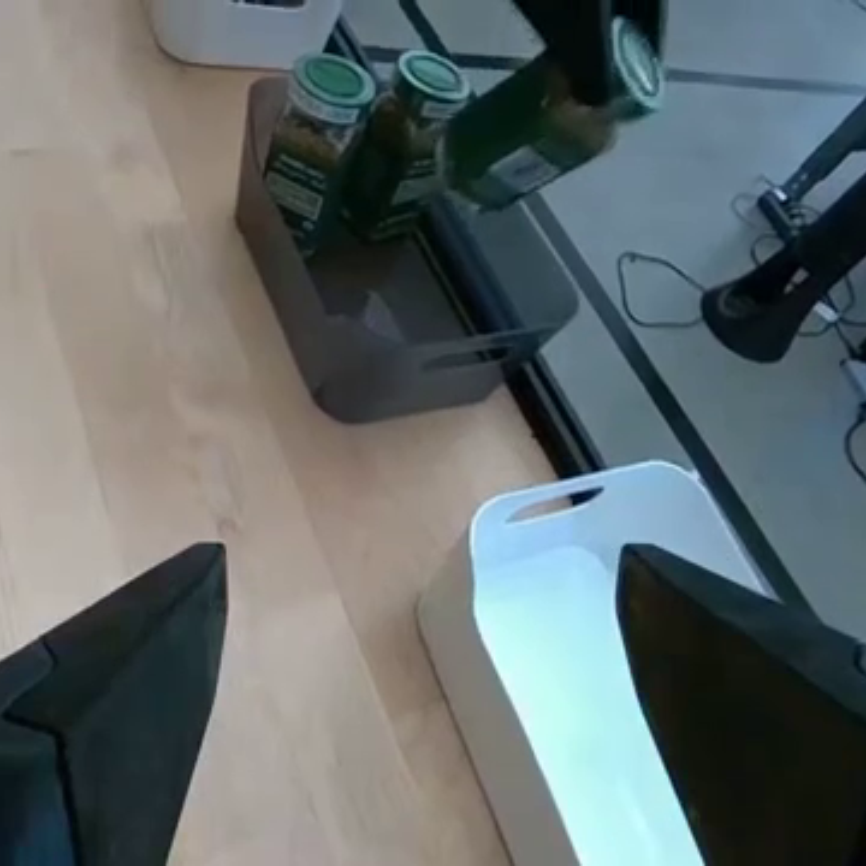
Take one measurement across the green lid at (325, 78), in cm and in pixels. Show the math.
Physical size ≈ 4.3 cm
Edge pixels: (293, 72), (374, 88)
Size in pixels = √((374 − 293)² + (88 − 72)²) = 83 px
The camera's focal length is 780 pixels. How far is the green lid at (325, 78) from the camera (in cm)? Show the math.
Depth = focal length × physical size / size in pixels = 780 × 4.3 / 83 = 40.4 cm
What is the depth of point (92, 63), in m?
0.523
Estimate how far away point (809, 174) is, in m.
2.528
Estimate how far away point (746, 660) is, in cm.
7.6
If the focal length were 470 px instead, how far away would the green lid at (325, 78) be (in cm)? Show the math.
Depth = focal length × physical size / size in pixels = 470 × 4.3 / 83 = 24.3 cm
